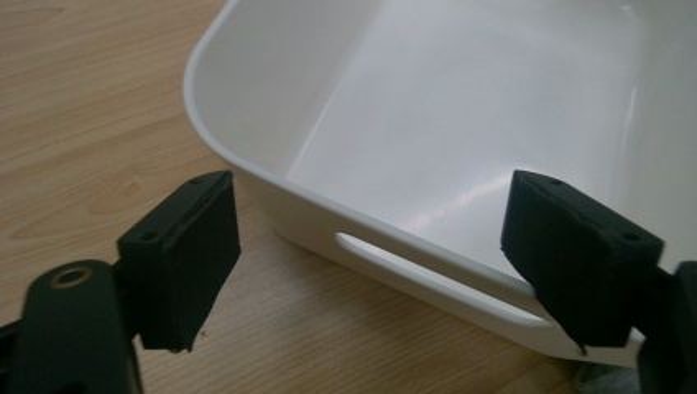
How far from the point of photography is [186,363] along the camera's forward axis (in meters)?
0.164

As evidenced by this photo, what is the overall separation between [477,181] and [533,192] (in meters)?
0.116

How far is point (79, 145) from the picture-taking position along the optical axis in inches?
8.28

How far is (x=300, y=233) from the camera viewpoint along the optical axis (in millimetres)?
163

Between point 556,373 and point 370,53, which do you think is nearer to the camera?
point 556,373

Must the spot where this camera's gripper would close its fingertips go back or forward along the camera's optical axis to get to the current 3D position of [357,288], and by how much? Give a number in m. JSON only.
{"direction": "forward", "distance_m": 0.071}

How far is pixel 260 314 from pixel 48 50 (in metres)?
0.234

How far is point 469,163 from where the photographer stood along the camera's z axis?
0.208 m

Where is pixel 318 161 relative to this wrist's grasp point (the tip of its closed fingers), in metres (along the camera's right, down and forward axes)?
(-0.022, -0.016, 0.100)

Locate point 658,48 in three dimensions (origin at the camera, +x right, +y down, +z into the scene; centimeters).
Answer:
(20.6, -9.9, 23.5)

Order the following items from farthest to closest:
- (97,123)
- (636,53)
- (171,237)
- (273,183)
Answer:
(636,53)
(97,123)
(273,183)
(171,237)

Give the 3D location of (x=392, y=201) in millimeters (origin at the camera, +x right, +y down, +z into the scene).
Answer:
(24, 2, 198)

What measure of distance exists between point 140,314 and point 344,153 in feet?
0.498

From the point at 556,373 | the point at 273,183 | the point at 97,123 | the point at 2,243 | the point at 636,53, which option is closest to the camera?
the point at 273,183

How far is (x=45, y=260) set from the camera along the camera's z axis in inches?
7.19

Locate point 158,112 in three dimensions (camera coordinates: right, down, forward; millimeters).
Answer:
(-118, -53, 220)

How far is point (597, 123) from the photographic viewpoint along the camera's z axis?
0.221 metres

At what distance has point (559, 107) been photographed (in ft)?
0.740

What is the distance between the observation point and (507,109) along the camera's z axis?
22.4 cm

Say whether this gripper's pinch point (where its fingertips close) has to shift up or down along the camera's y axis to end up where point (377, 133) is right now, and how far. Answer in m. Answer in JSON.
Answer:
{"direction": "up", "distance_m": 0.034}

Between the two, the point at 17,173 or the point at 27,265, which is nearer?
the point at 27,265

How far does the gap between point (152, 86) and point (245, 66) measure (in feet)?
0.346

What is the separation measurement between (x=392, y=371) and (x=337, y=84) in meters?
0.169

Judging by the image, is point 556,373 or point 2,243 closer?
point 556,373

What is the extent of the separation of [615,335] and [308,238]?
0.388ft

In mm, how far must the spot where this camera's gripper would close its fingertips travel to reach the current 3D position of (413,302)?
93

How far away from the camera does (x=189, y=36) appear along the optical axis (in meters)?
0.246
